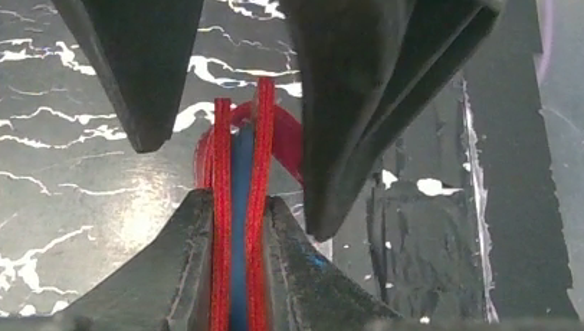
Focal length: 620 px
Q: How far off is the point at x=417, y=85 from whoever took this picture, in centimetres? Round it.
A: 17cm
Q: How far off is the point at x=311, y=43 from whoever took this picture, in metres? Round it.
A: 0.12m
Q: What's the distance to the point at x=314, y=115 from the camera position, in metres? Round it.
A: 0.13m
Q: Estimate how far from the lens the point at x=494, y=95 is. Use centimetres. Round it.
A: 46cm
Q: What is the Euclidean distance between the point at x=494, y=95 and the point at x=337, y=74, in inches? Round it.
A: 15in
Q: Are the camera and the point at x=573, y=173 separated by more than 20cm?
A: yep
